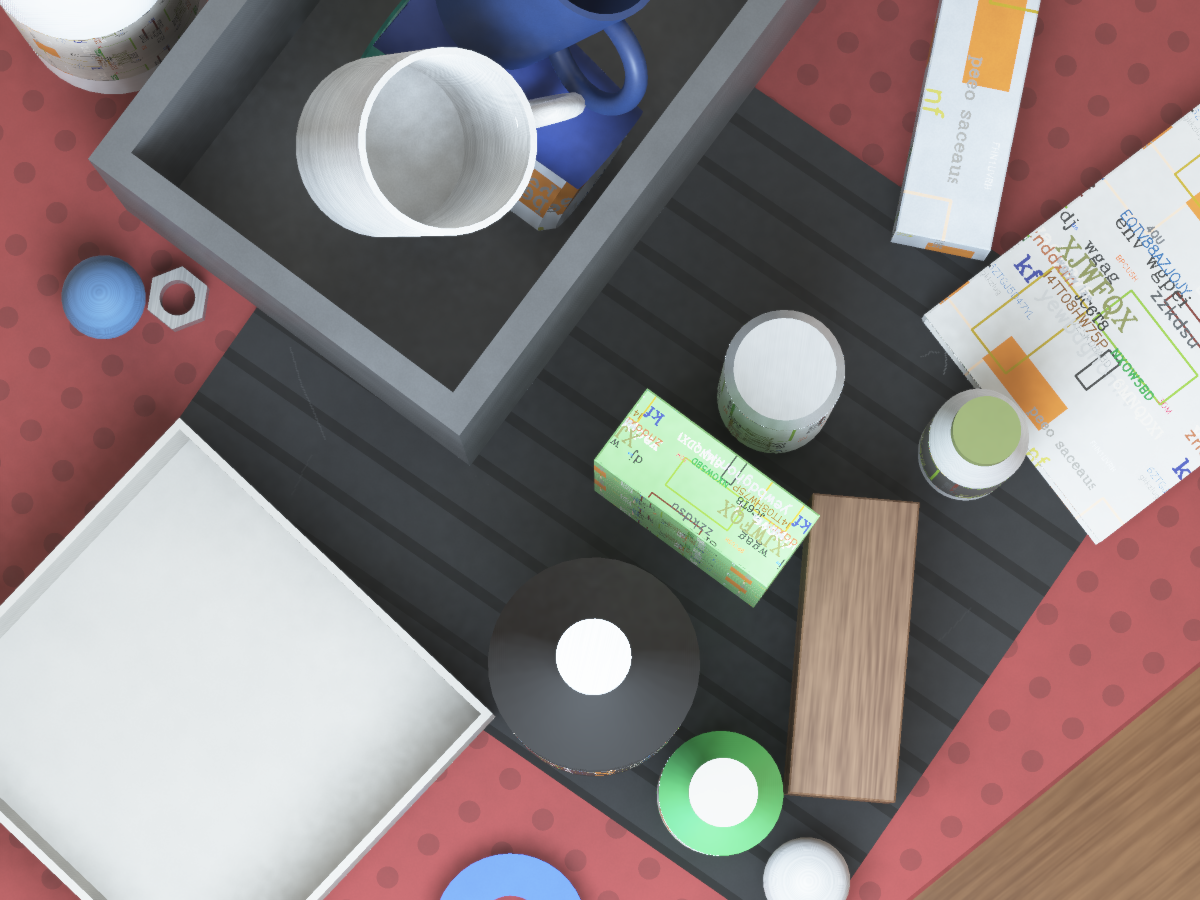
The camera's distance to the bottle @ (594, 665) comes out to 1.91 metres.
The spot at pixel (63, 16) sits 2.03 metres from the camera.
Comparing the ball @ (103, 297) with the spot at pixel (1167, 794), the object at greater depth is the spot at pixel (1167, 794).
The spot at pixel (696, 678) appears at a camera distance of 1.99 metres.
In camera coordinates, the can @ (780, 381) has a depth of 2.10 metres.
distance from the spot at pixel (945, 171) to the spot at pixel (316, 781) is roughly 0.40 metres
